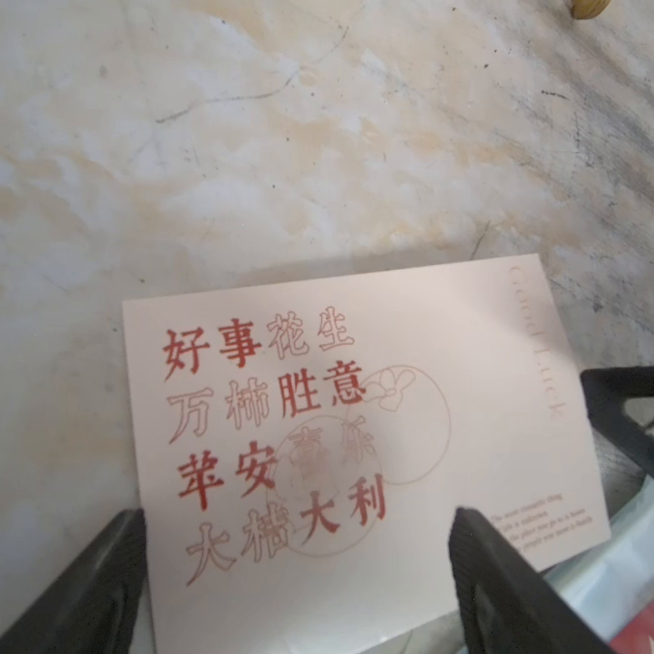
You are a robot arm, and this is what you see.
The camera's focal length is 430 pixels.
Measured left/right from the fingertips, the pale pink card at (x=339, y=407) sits 0.4 inches right.
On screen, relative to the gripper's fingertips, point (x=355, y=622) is lower.
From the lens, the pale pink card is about 4.7 inches away.
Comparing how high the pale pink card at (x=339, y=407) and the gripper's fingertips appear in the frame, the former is higher.
